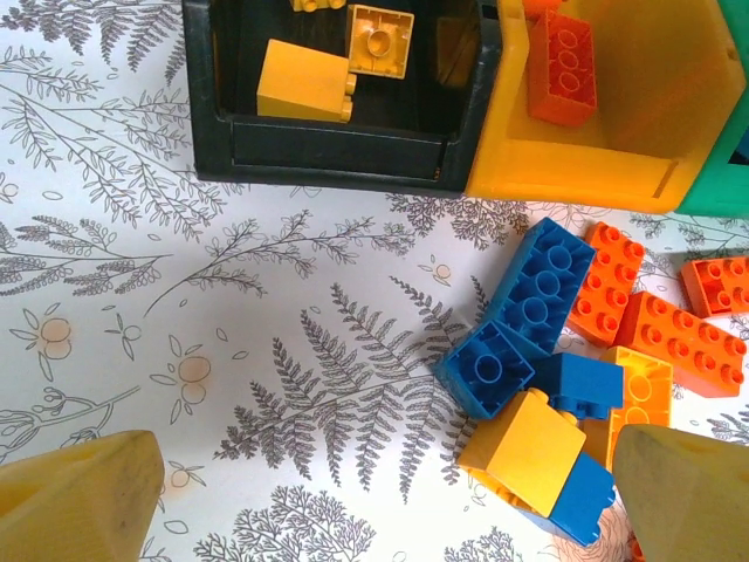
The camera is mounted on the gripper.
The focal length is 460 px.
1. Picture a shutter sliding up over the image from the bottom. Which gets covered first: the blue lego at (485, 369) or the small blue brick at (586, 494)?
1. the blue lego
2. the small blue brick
2
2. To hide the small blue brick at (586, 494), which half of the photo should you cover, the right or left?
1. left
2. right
2
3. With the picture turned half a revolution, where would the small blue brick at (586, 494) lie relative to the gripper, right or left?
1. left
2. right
1
